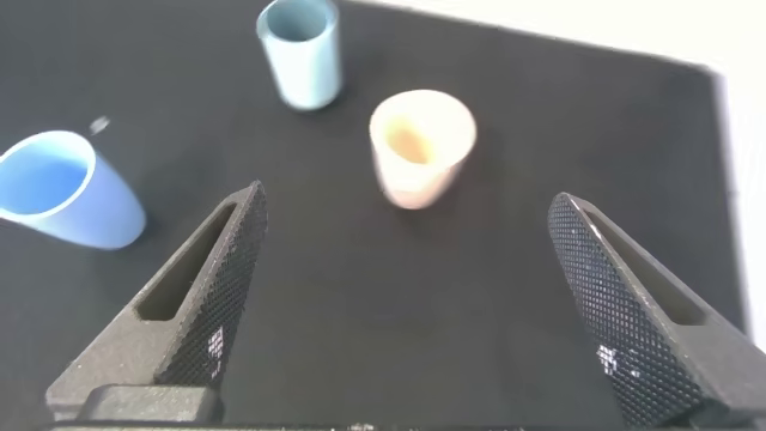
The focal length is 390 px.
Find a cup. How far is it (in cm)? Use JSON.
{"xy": [93, 207], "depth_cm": 31.5}
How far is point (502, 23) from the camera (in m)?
0.53
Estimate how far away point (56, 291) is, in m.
0.36
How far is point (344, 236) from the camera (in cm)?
39.3
